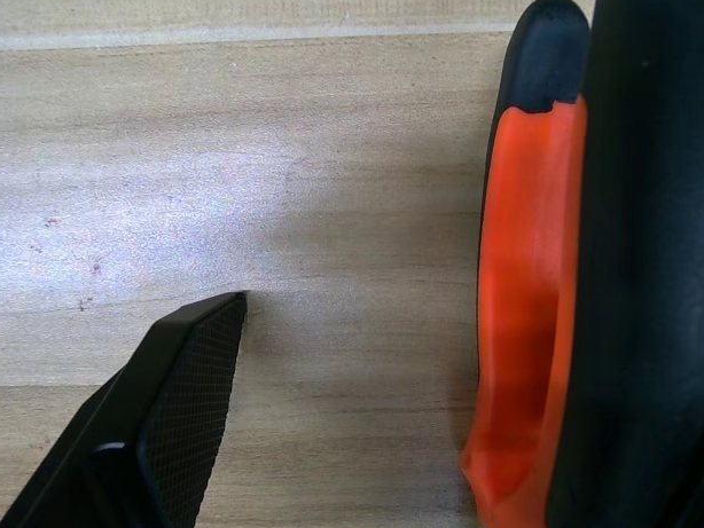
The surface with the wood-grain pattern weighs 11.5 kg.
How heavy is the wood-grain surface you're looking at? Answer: 11.5 kg
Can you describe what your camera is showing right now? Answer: A black and orange object, which looks like a tool handle, fills the right side above a pale wood-grain surface, with a black gripper finger at the lower left.
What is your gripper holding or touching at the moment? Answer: Nothing, as far as can be seen
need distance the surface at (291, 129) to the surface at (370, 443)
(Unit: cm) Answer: 7.6 centimetres
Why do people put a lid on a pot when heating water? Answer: A lid keeps the heat in, so the water boils sooner.
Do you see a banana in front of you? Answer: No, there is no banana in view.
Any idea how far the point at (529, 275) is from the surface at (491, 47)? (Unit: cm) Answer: 5.5 centimetres
